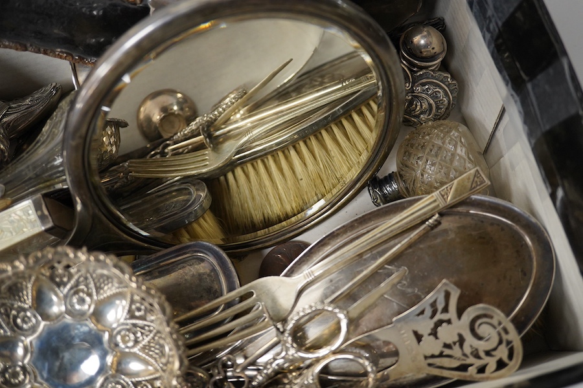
1. Find the depth of the silver fork at pixel column 289, row 290.
A) 38.8 cm B) 135.2 cm C) 58.9 cm D) 89.2 cm
A) 38.8 cm
2. In this picture, how far from the camera is the spot at pixel column 25, row 330?
A) 37.1 cm B) 22.0 cm
A) 37.1 cm
3. For this image, determine the depth of the spot at pixel column 276, row 0.
A) 64.9 cm B) 34.6 cm
B) 34.6 cm
4. Give me the depth of the spot at pixel column 199, row 86.
A) 40.7 cm B) 13.0 cm C) 7.4 cm D) 23.0 cm
A) 40.7 cm
5. What's the depth of the spot at pixel column 247, row 71 in this frame?
A) 28.1 cm B) 41.1 cm
B) 41.1 cm
